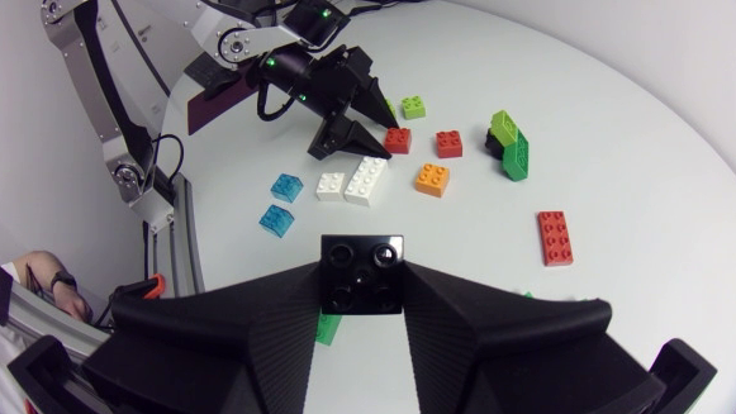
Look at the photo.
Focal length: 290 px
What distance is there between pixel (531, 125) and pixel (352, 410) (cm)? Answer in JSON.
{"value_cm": 42.6}
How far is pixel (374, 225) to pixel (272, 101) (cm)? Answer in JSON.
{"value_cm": 39.7}
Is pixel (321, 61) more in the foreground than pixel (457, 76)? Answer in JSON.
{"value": true}
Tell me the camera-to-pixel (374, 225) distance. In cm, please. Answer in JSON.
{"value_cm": 33.3}
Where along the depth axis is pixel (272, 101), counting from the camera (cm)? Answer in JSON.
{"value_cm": 56.3}
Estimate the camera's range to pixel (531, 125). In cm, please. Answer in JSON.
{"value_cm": 36.6}
